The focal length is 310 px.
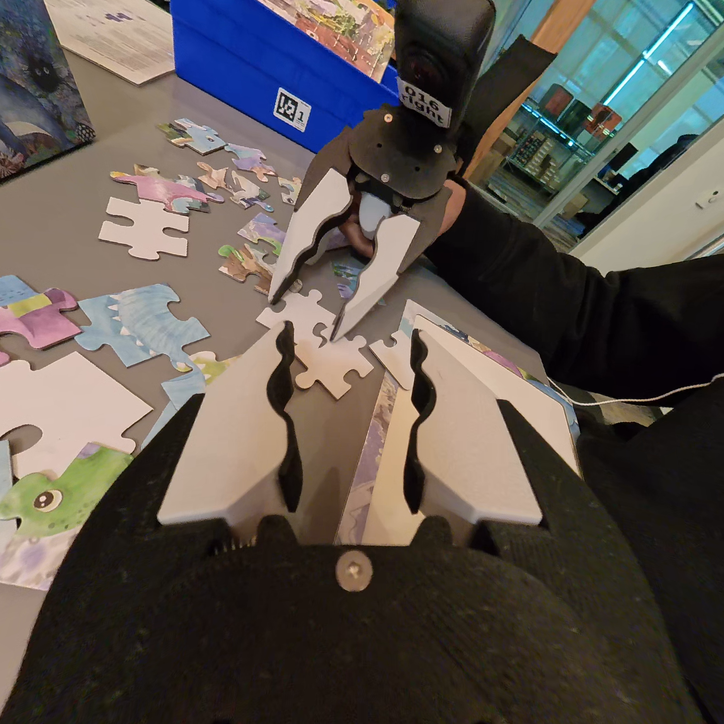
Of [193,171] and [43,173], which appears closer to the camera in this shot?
[43,173]

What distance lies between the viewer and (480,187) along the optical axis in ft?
13.046

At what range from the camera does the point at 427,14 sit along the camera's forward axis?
134mm

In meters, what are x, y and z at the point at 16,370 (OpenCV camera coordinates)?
(-0.148, 0.004, 0.131)

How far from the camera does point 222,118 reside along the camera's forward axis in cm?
35.0

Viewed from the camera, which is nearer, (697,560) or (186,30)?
(697,560)

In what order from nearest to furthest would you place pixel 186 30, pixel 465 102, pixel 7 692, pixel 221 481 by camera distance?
1. pixel 221 481
2. pixel 7 692
3. pixel 465 102
4. pixel 186 30

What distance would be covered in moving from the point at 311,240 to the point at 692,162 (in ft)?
10.660

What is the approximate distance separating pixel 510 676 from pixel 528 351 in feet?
1.231

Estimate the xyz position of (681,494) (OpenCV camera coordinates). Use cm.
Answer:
(22.4, 9.3, 22.2)

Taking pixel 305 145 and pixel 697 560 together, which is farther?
pixel 305 145

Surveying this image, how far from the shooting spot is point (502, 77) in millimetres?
1652

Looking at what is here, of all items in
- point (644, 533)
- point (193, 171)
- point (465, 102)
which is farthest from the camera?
point (193, 171)

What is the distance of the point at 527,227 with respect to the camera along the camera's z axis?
339mm

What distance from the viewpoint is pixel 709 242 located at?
7.344 ft

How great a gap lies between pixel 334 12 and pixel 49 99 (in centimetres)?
46.3

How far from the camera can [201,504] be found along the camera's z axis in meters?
0.064

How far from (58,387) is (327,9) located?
620 mm

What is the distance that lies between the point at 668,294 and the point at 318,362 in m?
0.354

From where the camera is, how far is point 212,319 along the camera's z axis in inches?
7.58

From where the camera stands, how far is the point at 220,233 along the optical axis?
0.240 m

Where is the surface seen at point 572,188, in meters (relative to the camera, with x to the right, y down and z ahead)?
(2.194, -1.824, 3.273)

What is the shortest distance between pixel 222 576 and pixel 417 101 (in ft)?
0.822
